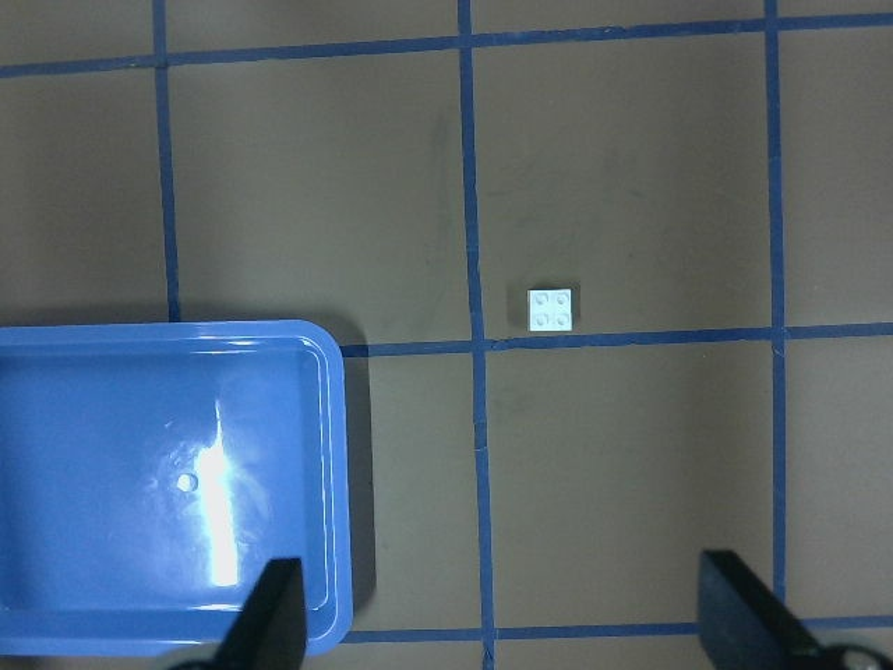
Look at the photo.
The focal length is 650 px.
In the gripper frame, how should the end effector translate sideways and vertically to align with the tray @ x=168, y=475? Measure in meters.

Left 0.245 m / down 0.099 m.

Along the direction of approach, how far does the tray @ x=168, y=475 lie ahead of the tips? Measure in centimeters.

36.4 cm.

